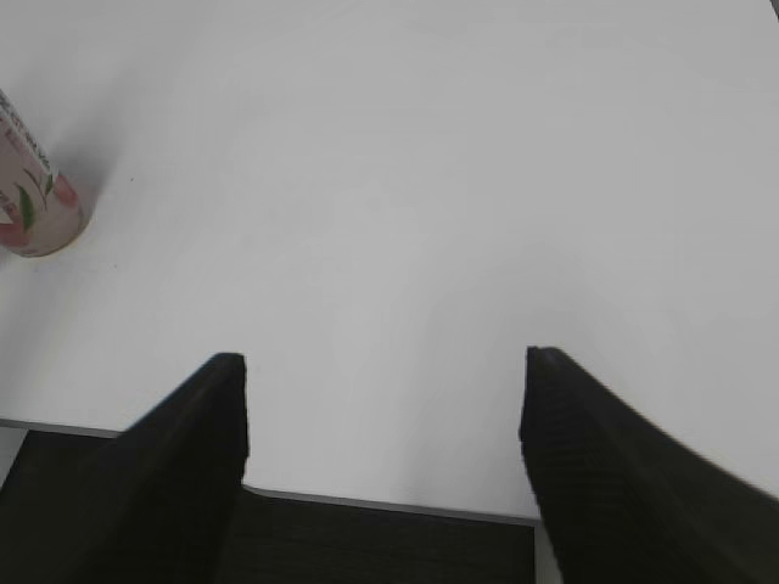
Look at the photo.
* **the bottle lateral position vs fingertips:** Left by 22.7cm.
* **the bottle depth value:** 40.6cm.
